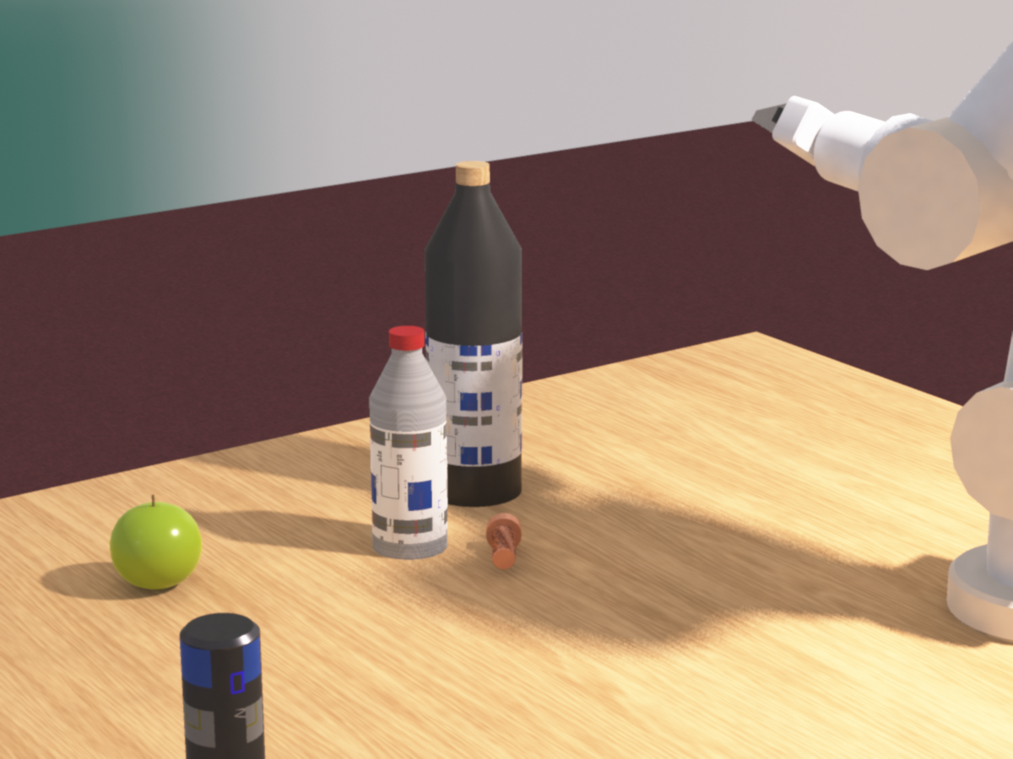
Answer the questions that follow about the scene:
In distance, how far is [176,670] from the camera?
1709 mm

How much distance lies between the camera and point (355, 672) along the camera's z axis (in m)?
1.71

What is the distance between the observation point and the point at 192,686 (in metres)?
1.46

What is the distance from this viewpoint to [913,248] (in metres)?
1.68

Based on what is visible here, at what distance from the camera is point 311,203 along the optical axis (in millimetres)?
6664

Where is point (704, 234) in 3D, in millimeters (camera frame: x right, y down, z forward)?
(562, -411, 6298)

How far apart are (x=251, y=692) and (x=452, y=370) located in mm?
587

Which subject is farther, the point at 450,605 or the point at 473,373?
the point at 473,373

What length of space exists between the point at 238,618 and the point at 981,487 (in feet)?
2.03

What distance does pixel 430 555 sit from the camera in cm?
192.1

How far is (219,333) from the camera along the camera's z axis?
539.8cm

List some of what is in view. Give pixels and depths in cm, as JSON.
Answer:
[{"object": "bolt", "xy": [503, 539], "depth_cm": 189.7}]

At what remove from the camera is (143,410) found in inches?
191.07

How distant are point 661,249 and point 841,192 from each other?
895 millimetres

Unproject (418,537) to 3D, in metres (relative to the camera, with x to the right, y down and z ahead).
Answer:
(-0.076, 0.136, 1.911)

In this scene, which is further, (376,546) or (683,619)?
(376,546)

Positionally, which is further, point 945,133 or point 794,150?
point 794,150

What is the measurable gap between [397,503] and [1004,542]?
0.51 metres
